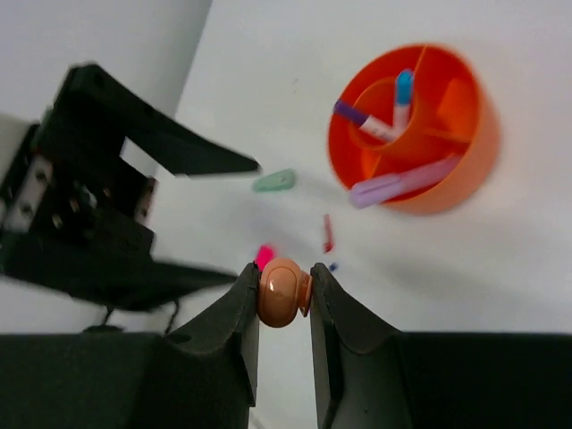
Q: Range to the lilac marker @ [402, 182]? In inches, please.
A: 12.2 inches
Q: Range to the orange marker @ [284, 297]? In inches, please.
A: 4.7 inches
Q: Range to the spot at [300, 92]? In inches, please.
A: 21.2 inches
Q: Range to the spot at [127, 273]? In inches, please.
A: 7.6 inches
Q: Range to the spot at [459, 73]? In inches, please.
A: 12.6 inches
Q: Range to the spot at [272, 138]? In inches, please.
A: 22.3 inches
